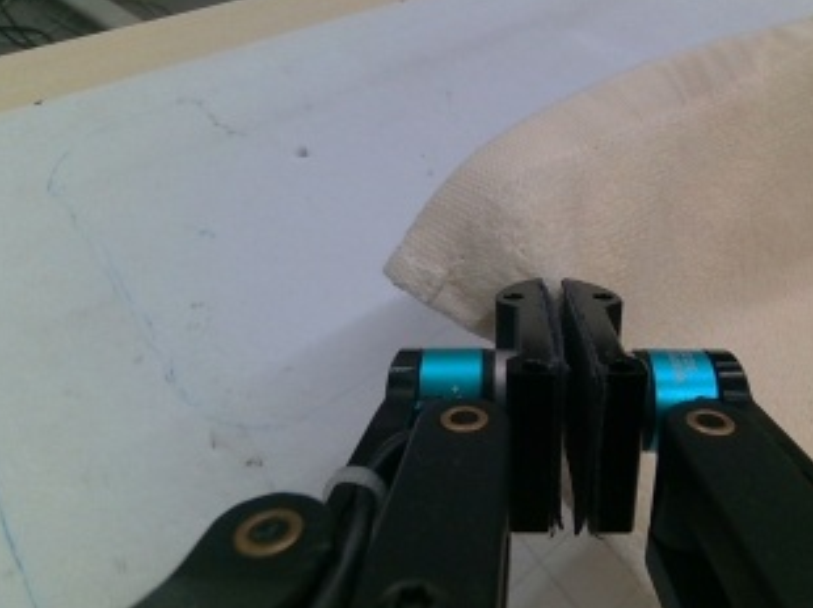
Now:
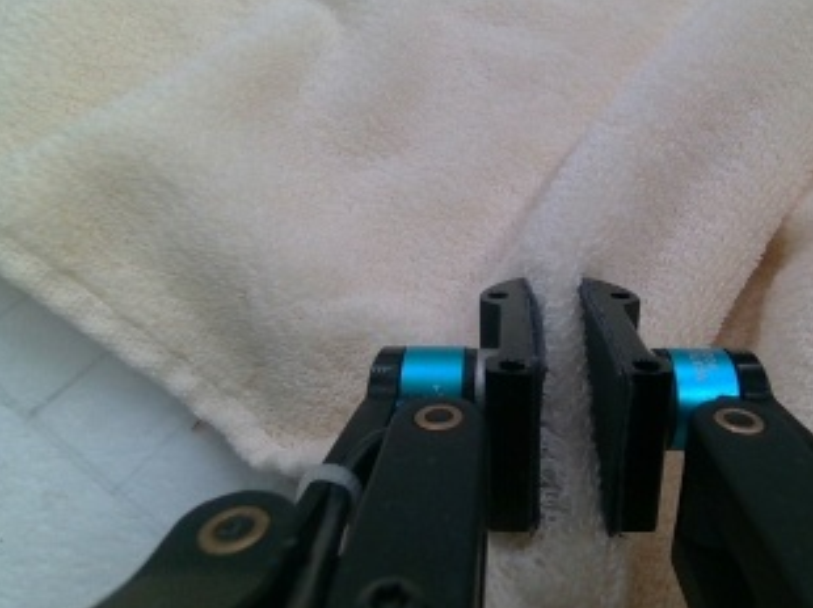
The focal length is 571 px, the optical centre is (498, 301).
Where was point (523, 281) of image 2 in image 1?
moved
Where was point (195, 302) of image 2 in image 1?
out of view
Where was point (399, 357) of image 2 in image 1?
on the gripper
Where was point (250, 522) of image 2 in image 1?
on the gripper
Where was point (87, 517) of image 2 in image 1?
out of view
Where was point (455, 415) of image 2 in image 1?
on the gripper
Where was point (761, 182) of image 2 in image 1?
out of view
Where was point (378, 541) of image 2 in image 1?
on the gripper
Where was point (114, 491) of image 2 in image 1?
out of view
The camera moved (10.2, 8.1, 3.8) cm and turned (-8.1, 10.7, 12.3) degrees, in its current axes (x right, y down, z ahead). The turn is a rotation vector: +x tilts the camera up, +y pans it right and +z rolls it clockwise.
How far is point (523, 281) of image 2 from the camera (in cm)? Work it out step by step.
Same point in image 1: it moved, so can't triangulate
Estimated depth ≈ 10.6 cm
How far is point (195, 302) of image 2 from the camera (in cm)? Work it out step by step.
Same point in image 1: out of view, so can't triangulate
Estimated depth ≈ 10.2 cm
